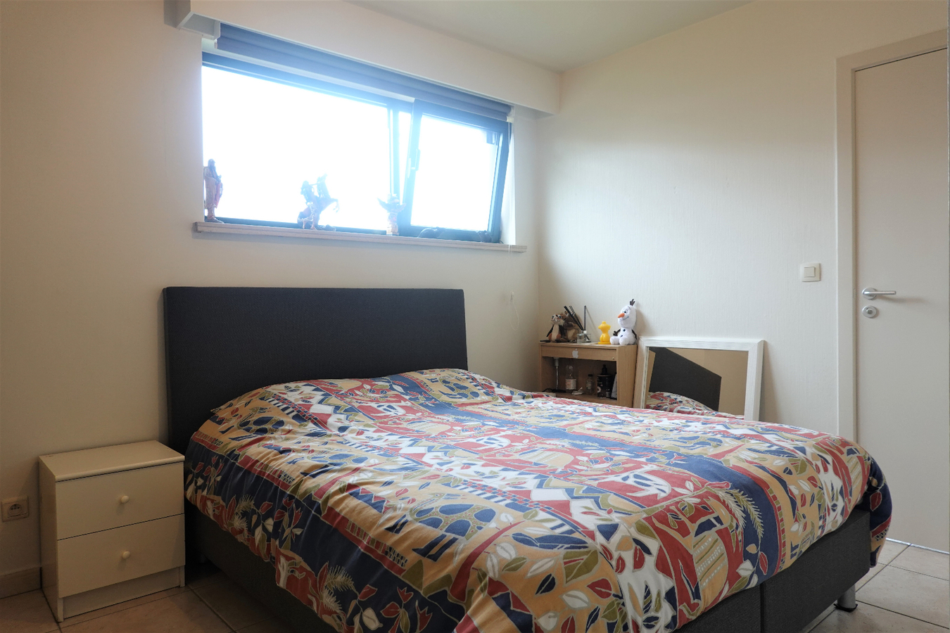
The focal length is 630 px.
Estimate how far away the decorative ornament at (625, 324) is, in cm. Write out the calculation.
Edge pixels: (632, 298), (634, 344)
Physical size ≈ 25.5 cm
Apparent size = √((634 - 632)² + (344 - 298)²) = 46 px
Depth = focal length · physical size / apparent size = 630 · 25.5 / 46 = 349.2 cm
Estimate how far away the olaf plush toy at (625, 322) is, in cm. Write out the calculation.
Edge pixels: (632, 299), (634, 344)
Physical size ≈ 25.4 cm
Apparent size = √((634 - 632)² + (344 - 299)²) = 45 px
Depth = focal length · physical size / apparent size = 630 · 25.4 / 45 = 355.6 cm
